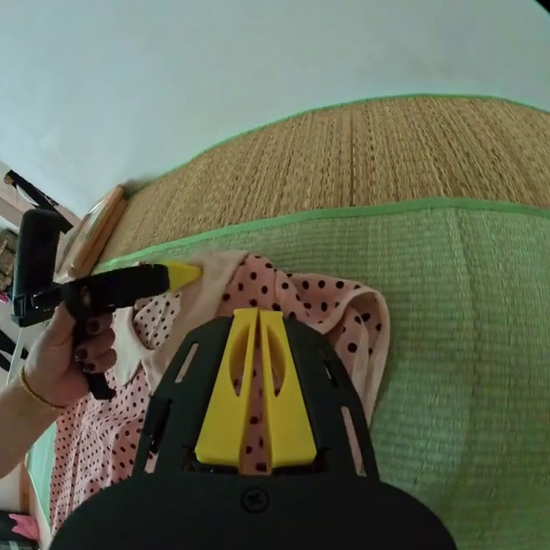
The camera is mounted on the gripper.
the surface at (200, 210) observed depth	16 inches.
farther object (the surface at (318, 383) | the surface at (449, 382))	The surface at (449, 382).
depth reading for the surface at (176, 146)	24 inches.
the surface at (176, 146) distance from the surface at (459, 422)	31 inches.
